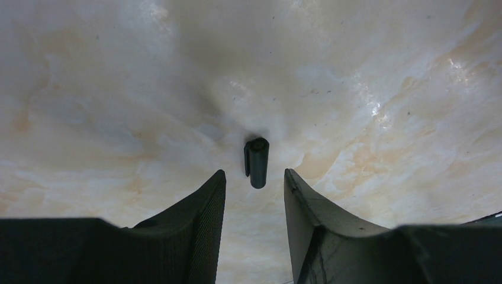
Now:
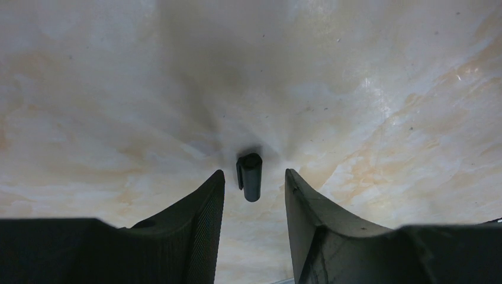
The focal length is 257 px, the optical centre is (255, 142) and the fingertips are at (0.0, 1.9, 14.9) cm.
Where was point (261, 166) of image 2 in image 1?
[267, 151]
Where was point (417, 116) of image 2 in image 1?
[413, 101]
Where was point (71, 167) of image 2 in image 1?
[86, 152]
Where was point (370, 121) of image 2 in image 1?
[370, 105]
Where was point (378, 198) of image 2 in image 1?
[379, 189]
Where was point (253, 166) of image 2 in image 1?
[260, 149]
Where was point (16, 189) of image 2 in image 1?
[30, 175]
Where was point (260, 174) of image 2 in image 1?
[266, 160]
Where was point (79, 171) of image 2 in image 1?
[93, 155]
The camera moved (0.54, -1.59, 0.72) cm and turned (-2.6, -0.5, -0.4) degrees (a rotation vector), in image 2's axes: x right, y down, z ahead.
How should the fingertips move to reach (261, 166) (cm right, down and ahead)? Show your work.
In image 1: (267, 151)
Lens distortion: small
With the camera's turn undone = (267, 151) rotated by (2.6, 0.5, 0.4) degrees = (269, 139)
Disparity in y = 139 - 166 = -27 px
Pixels from centre = 139 - 142 = -3 px
Depth = (focal length * move down - pixels from centre * move ahead) / disparity = (257 * (-1.59) - (-3) * 0.72) / (-27) = (-408.63 - (-2.16)) / (-27) = -406.47 / (-27) = 15.1 cm
Right of the camera = (x - centre x) * depth / focal length = (261 - 255) * 15.1 / 257 = 0.4 cm
Down from the camera = (y - centre y) * depth / focal length = (166 - 142) * 15.1 / 257 = 1.4 cm
Offset = (right, down, depth) - fingertips = (0.4, 1.4, 15.1) - (0.0, 1.9, 14.9) = (0.4, -0.5, 0.2) cm
If I closed now, would that point be between the fingertips? maybe
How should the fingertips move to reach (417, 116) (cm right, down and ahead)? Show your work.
In image 1: (413, 101)
Lens distortion: small
With the camera's turn undone = (413, 101) rotated by (2.6, 0.5, 0.4) degrees = (418, 90)
Disparity in y = 90 - 116 = -26 px
Pixels from centre = 90 - 142 = -52 px
Depth = (focal length * move down - pixels from centre * move ahead) / disparity = (257 * (-1.59) - (-52) * 0.72) / (-26) = (-408.63 - (-37.44)) / (-26) = -371.19 / (-26) = 14.3 cm
Right of the camera = (x - centre x) * depth / focal length = (417 - 255) * 14.3 / 257 = 9.0 cm
Down from the camera = (y - centre y) * depth / focal length = (116 - 142) * 14.3 / 257 = -1.4 cm
Offset = (right, down, depth) - fingertips = (9.0, -1.4, 14.3) - (0.0, 1.9, 14.9) = (9.0, -3.3, -0.6) cm
If I closed now, would that point be between the fingertips? no
